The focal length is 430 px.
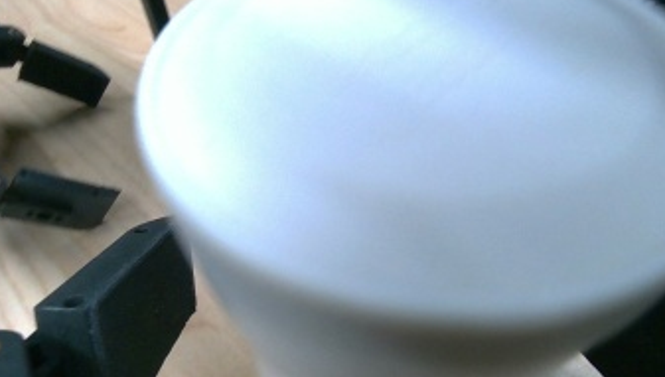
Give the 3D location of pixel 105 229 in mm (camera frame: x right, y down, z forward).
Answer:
(-103, 19, 192)

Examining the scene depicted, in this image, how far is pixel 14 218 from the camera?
0.521ft

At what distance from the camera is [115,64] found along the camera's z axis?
11.07 inches

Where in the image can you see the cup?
(427, 166)

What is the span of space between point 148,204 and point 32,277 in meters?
0.055

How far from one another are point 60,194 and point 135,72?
0.441 feet

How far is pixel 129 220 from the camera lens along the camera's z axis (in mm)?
197

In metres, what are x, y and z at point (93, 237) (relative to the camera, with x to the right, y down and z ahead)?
(-0.106, 0.022, 0.188)

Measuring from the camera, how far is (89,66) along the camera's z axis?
0.233 meters

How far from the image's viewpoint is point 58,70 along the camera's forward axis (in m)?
0.223

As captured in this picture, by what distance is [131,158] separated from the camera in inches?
8.97

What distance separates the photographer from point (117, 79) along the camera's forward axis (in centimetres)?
27.1

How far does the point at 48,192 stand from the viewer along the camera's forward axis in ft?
0.531

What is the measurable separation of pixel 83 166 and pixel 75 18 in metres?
0.157

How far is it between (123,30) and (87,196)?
0.179 metres

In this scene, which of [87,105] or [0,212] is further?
[87,105]
